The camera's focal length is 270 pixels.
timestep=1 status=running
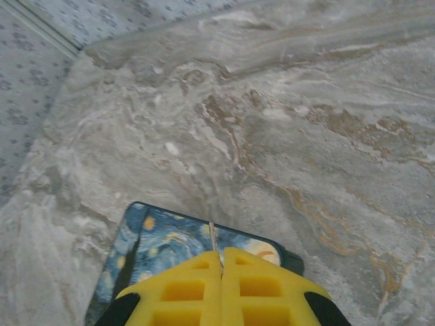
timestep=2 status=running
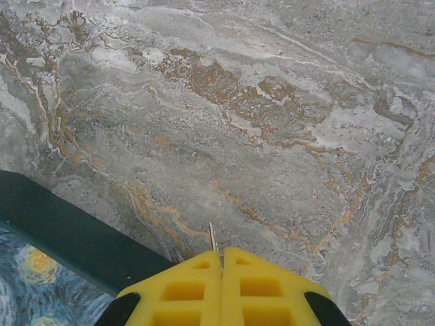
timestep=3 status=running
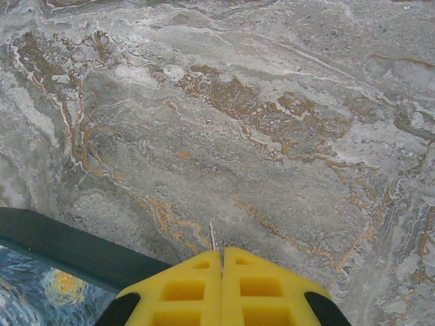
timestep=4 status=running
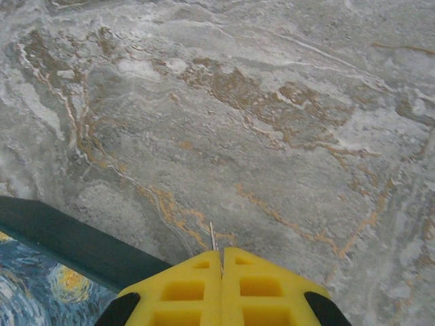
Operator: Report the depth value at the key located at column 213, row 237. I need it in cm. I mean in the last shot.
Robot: ~16.4 centimetres
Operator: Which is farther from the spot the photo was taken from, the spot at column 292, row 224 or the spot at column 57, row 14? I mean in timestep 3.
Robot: The spot at column 57, row 14
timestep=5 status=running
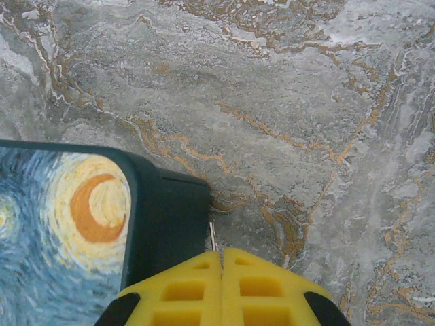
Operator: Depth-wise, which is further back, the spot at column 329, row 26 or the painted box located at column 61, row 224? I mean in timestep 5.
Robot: The spot at column 329, row 26
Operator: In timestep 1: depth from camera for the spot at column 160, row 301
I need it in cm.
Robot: ~6.2 centimetres
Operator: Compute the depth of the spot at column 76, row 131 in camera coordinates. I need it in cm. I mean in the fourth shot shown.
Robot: ~19.9 centimetres
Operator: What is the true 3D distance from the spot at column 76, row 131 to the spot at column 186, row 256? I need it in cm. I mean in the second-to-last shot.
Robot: ~12.4 centimetres
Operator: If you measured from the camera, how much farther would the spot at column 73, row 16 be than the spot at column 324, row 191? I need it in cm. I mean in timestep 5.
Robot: ~5.2 centimetres
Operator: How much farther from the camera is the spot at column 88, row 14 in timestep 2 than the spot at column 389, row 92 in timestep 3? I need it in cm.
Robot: 3.2 centimetres
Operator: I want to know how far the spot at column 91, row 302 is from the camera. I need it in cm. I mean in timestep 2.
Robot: ~14.6 centimetres
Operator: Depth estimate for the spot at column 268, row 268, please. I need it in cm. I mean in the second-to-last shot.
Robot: ~7.6 centimetres
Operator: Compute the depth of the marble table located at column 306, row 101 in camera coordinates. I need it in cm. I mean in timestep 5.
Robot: ~14.5 centimetres
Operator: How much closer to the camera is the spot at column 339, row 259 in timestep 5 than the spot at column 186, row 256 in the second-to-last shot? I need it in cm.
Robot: 3.3 centimetres
